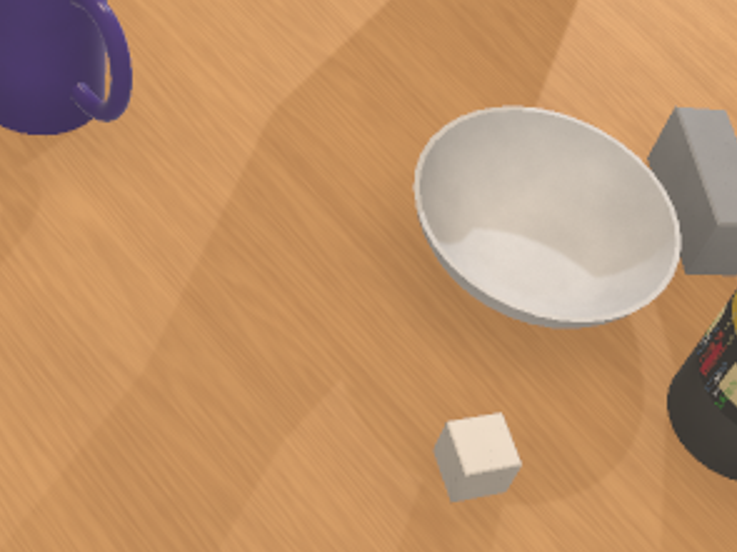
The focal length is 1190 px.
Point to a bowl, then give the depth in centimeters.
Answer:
[545,218], 66.0 centimeters

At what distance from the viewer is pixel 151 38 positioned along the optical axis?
0.690 m

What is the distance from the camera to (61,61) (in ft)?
1.955

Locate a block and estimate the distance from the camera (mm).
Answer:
[708,191], 637 mm

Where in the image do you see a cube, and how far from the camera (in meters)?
[475,458], 0.529 meters

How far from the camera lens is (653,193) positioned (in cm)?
64.2

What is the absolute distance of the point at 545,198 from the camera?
667 millimetres

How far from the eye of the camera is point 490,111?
649 millimetres

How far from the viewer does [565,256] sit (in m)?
0.646

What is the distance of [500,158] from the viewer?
663mm
